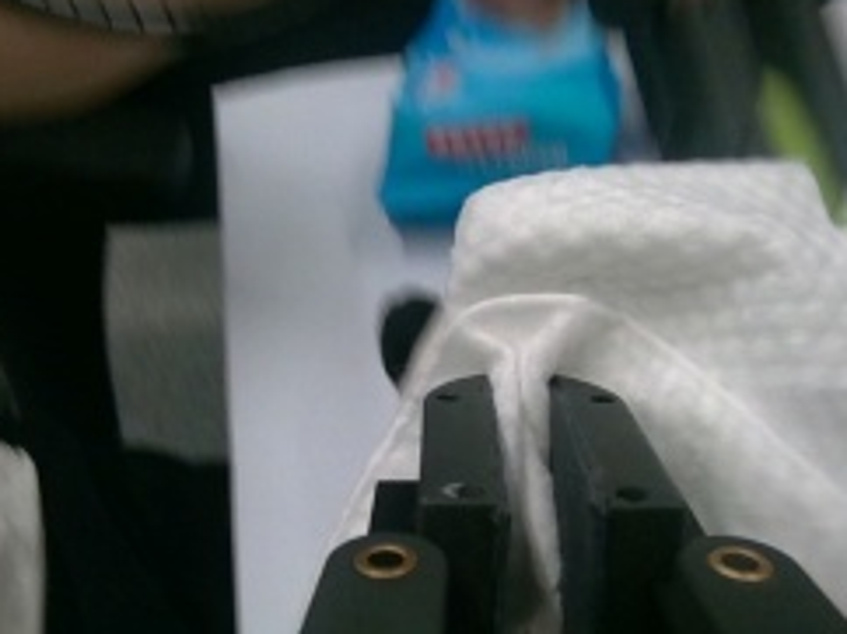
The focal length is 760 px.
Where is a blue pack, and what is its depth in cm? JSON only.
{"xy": [509, 92], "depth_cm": 35.7}
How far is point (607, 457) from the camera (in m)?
0.083
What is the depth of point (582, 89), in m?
0.356
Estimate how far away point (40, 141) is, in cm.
41.2
